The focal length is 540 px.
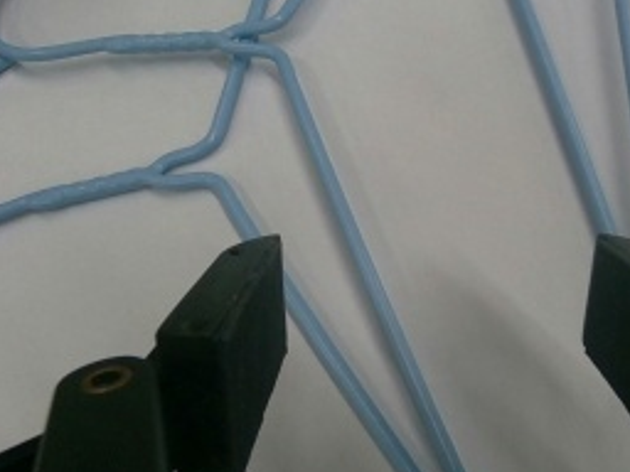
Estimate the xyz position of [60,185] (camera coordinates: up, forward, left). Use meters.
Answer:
(0.014, 0.163, 0.071)

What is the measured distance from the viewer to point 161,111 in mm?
169

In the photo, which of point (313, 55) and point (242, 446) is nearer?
point (242, 446)

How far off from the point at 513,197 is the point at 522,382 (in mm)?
49

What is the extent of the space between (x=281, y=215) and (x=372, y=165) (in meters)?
0.03

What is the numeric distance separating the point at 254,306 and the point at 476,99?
10.4 centimetres

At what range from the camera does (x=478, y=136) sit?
0.15m

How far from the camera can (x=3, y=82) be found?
0.600ft

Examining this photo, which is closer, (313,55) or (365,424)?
(365,424)

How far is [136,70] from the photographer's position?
0.18 metres

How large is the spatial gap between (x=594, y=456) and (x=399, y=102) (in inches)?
4.22

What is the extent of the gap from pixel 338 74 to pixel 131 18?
0.07 m

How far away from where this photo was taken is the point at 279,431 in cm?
13.2

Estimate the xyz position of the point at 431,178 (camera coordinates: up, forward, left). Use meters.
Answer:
(0.016, 0.146, -0.033)

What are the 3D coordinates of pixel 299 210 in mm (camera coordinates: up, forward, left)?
(7, 150, 4)

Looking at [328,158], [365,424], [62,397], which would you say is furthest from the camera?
[328,158]

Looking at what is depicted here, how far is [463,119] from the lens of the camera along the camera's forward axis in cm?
15.0

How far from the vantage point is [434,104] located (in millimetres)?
153

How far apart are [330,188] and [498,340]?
0.06m

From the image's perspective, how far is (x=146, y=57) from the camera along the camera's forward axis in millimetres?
177

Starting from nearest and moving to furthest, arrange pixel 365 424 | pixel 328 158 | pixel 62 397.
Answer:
pixel 62 397 → pixel 365 424 → pixel 328 158

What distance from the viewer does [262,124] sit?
0.16 meters

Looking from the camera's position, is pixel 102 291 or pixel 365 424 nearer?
pixel 365 424
